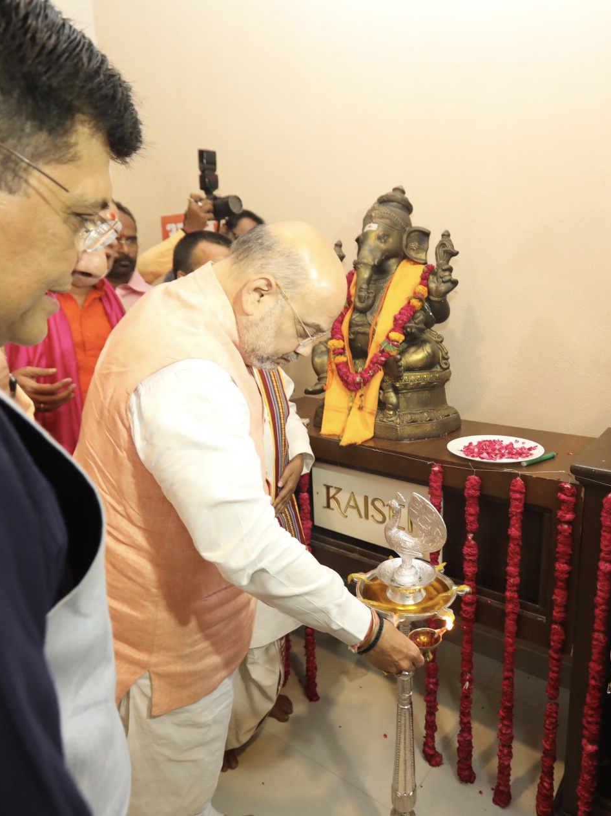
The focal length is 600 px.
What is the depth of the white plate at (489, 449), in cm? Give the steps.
Edges: (447, 449), (544, 449)
True span ≈ 29.1 cm
Apparent span = 544 - 447 = 97 px
Distance = focal length × true span / apparent span = 600 × 29.1 / 97 = 180.0 cm
